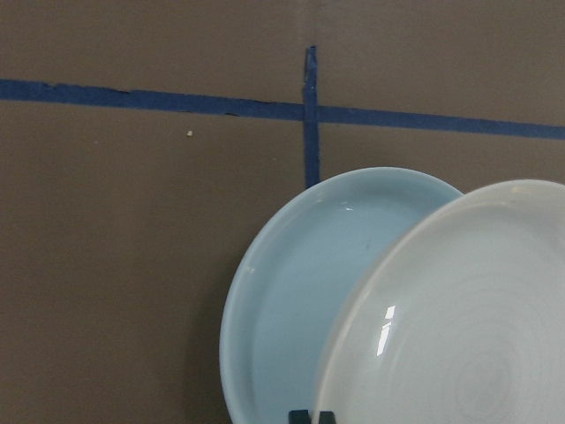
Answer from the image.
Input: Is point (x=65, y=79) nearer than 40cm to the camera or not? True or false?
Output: True
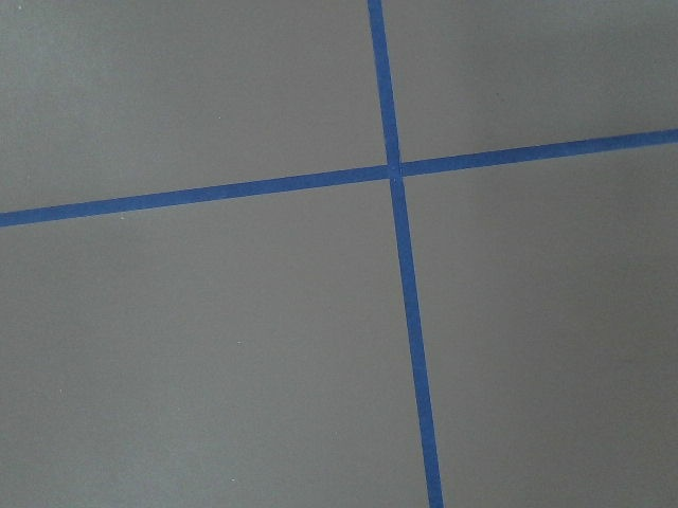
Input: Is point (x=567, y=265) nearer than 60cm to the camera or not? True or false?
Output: True
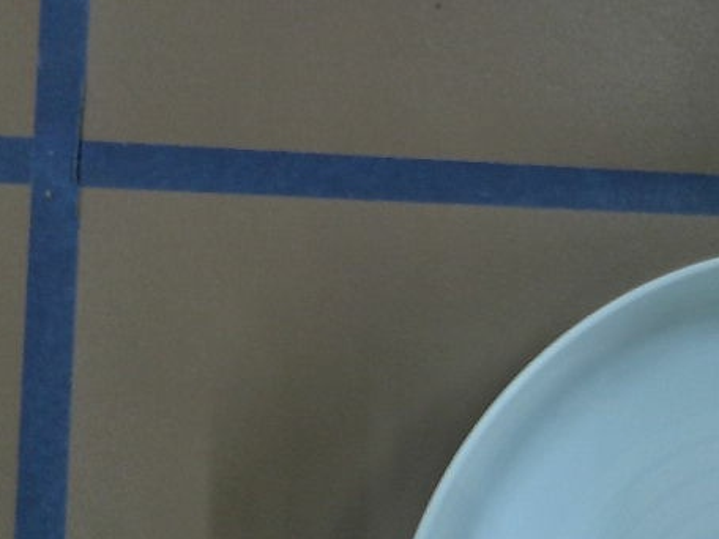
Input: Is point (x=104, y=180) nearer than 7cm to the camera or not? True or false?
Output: False
